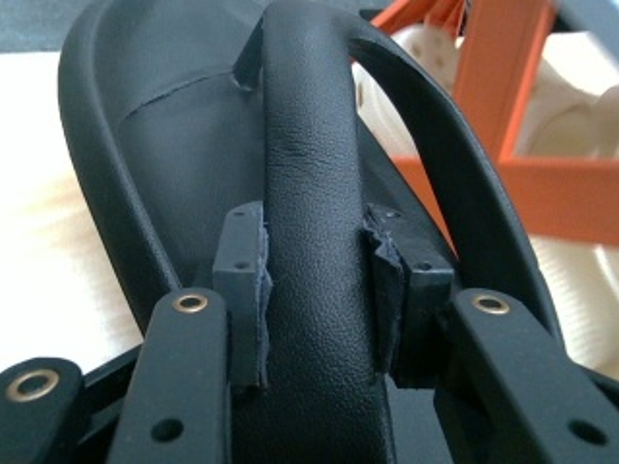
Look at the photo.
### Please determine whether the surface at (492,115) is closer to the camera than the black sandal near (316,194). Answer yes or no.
no

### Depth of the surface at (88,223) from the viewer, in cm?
21.3 centimetres, roughly.

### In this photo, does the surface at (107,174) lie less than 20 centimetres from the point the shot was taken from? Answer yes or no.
yes

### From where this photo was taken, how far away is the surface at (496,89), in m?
0.173 metres or so.

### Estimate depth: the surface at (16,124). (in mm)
I'd say 221 millimetres.

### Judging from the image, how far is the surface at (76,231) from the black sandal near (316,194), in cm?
It's about 16.3 centimetres.

